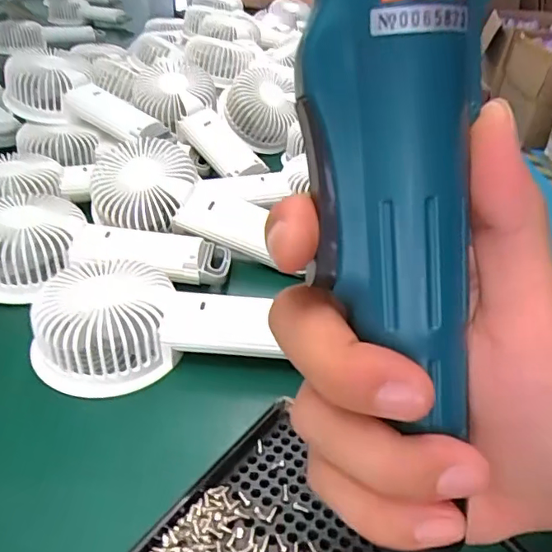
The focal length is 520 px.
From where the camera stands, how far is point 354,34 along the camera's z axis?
12.0cm

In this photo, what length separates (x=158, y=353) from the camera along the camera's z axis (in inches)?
11.67

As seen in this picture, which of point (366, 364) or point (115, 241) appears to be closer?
point (366, 364)

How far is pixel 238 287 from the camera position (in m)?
0.392

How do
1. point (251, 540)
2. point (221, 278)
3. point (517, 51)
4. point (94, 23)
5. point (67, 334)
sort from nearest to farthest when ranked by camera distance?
point (251, 540), point (67, 334), point (221, 278), point (94, 23), point (517, 51)

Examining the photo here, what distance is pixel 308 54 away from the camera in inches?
4.99

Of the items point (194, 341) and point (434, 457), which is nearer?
point (434, 457)

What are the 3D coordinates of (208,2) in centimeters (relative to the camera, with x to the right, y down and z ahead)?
(-10.2, -41.1, 77.8)

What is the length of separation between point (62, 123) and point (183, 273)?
23.2cm

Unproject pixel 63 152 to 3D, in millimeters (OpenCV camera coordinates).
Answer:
(-190, -111, 464)

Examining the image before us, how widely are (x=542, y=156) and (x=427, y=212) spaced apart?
2.551 metres

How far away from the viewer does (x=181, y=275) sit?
354 millimetres

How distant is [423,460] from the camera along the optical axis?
133mm

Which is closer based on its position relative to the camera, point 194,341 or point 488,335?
point 488,335

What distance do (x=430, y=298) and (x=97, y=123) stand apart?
423mm

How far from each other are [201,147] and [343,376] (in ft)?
1.275

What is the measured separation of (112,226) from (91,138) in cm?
14.9

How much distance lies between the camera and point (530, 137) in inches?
90.81

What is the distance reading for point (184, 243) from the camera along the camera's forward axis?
368 mm

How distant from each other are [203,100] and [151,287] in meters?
0.257

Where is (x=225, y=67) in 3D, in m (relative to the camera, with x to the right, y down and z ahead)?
(-0.055, -0.225, 0.561)

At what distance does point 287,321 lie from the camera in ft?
0.474

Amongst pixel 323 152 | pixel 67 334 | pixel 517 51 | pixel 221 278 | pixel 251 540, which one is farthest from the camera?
pixel 517 51
